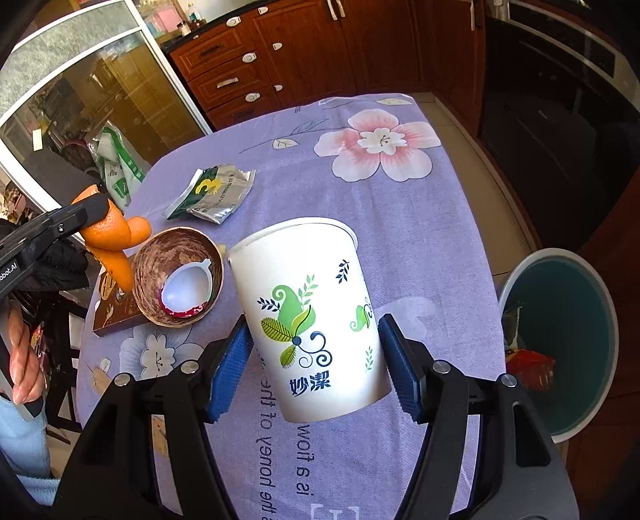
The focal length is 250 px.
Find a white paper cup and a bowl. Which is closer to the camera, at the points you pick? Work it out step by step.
White paper cup: pixel (303, 295), depth ~ 9.0 cm
Bowl: pixel (174, 248), depth ~ 23.3 cm
Comparison: 9.0 < 23.3
Answer: white paper cup
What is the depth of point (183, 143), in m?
1.00
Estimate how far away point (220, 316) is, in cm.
21.8
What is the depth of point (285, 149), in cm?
32.0
